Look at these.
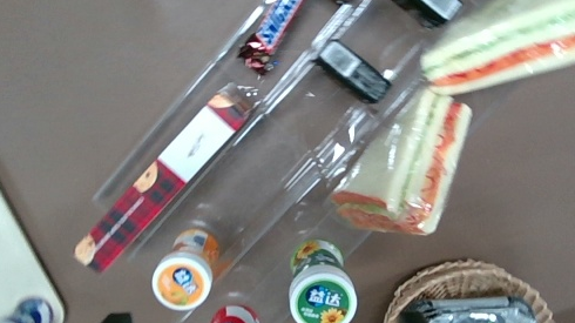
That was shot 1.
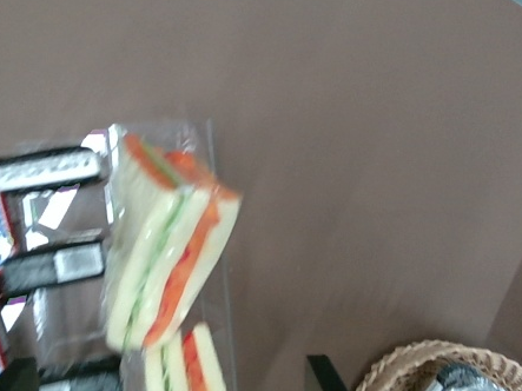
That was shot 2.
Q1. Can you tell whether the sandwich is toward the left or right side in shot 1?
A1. right

